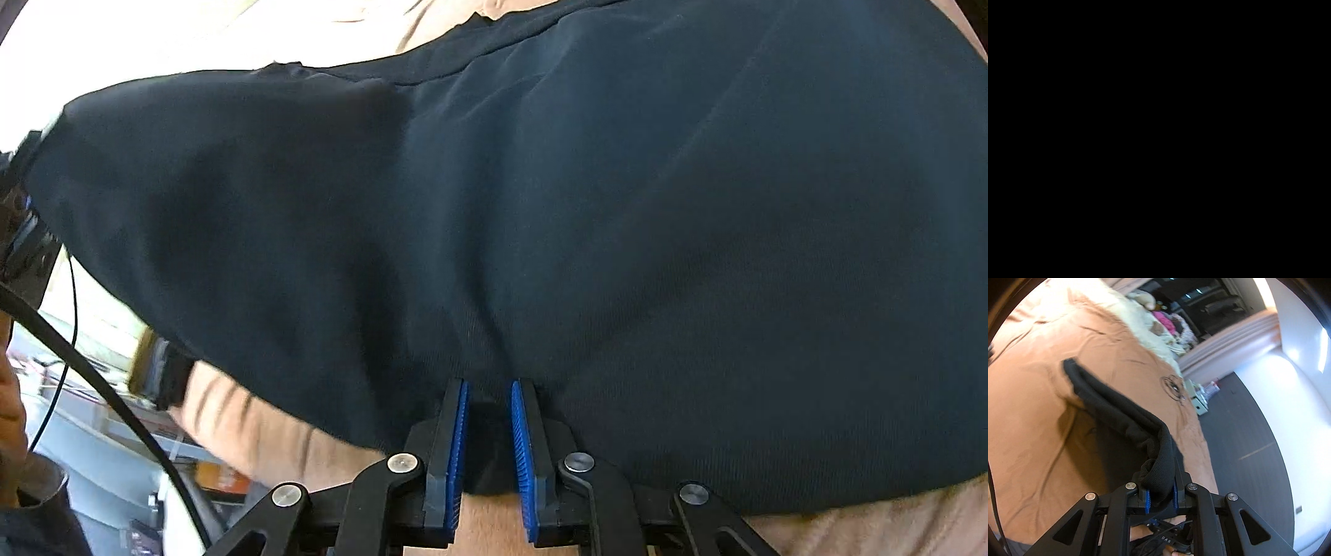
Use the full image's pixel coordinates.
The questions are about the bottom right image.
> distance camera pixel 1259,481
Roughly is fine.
110cm
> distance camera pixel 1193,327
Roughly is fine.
183cm
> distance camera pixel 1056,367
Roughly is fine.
27cm
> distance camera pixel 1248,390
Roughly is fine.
156cm
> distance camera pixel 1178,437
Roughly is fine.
69cm
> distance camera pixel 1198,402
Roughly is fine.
175cm
